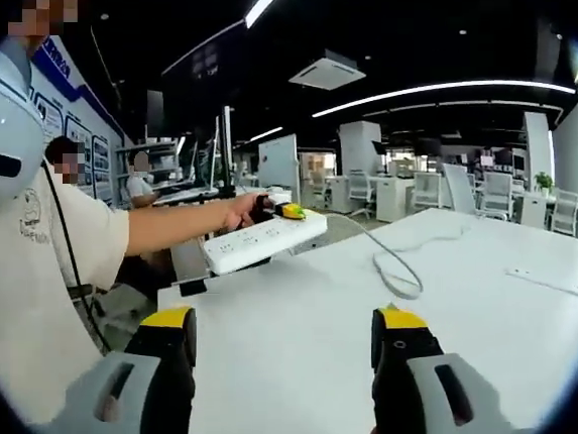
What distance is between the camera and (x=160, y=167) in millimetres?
3874

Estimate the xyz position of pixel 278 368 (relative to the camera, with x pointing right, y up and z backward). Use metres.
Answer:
(-0.010, -0.162, -0.185)

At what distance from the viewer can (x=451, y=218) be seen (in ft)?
2.343

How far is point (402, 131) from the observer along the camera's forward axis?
477.6 centimetres

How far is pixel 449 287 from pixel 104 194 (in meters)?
4.180

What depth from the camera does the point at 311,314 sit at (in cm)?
28.2

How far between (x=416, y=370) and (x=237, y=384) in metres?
0.188

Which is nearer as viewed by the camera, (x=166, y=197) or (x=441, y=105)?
(x=166, y=197)

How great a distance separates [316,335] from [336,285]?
134 millimetres

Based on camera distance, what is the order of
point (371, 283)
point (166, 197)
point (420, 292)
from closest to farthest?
point (420, 292)
point (371, 283)
point (166, 197)

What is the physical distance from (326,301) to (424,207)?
11.434ft

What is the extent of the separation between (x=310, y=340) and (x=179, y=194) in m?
0.883

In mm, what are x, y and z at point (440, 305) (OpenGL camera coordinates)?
(237, -138, -249)

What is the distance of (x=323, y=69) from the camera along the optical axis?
2577 millimetres

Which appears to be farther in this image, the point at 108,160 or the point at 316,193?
the point at 316,193

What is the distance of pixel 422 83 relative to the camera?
280.3cm

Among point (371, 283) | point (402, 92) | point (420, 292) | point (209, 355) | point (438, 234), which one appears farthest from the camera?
point (402, 92)

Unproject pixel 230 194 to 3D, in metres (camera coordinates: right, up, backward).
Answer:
(-0.272, 0.106, -0.959)

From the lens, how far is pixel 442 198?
2.845 meters

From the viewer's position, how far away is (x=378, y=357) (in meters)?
0.072

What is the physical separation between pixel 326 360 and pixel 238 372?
0.314 feet

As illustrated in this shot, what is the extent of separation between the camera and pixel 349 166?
535.6 centimetres

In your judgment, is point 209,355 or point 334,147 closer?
point 209,355
